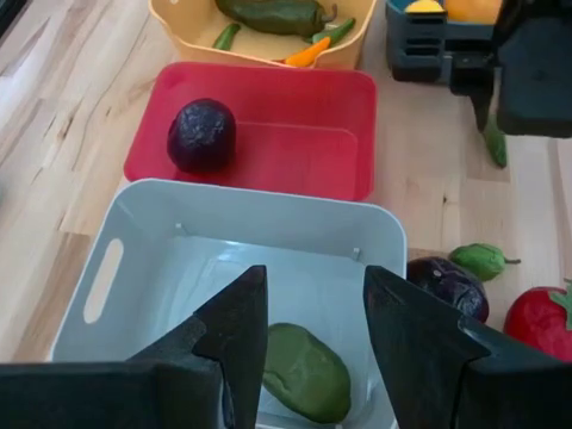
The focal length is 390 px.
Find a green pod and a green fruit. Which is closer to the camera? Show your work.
Green pod: at (278, 17), depth ≈ 40.7 cm
Green fruit: at (306, 377), depth ≈ 23.2 cm
Compare the depths: 23.2 < 40.7
Closer: green fruit
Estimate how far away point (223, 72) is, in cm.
33.3
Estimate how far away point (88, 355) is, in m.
0.24
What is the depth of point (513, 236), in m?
0.32
